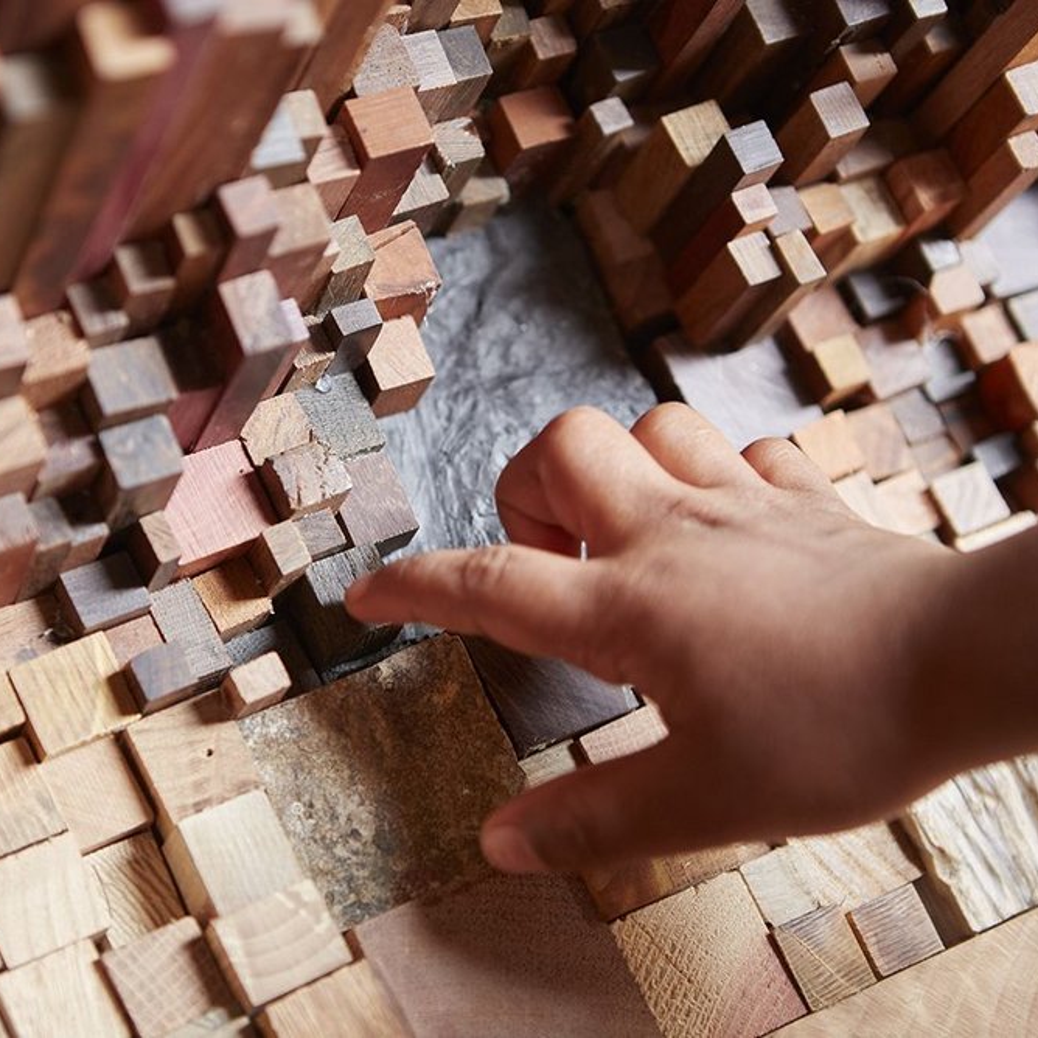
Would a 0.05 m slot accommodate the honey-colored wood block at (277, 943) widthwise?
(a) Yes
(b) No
a
